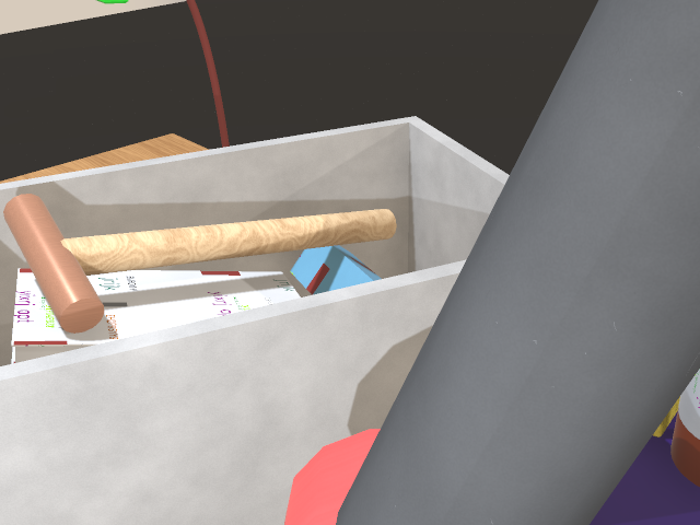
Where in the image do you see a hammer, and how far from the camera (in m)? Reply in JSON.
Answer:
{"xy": [163, 248], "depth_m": 0.579}

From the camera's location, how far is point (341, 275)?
0.663m

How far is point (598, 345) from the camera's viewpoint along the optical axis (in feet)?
0.730

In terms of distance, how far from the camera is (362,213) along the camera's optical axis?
688 mm

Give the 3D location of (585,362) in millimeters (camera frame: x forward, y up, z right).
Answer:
(225, -26, 61)

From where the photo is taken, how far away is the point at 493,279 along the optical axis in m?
0.239

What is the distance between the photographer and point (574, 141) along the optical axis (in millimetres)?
217

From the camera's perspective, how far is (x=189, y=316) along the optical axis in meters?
0.566

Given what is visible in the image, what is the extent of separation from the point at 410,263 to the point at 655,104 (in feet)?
1.925

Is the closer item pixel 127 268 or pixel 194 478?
pixel 194 478

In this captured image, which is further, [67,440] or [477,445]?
[67,440]

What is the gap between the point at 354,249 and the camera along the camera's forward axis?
2.500ft

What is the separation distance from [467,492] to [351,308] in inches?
9.11

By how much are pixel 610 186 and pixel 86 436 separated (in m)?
0.325

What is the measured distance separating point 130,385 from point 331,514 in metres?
0.167

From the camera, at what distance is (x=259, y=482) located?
1.653 feet

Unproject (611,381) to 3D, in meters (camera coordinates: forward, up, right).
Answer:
(0.227, -0.031, 0.068)

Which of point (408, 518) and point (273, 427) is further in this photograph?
point (273, 427)
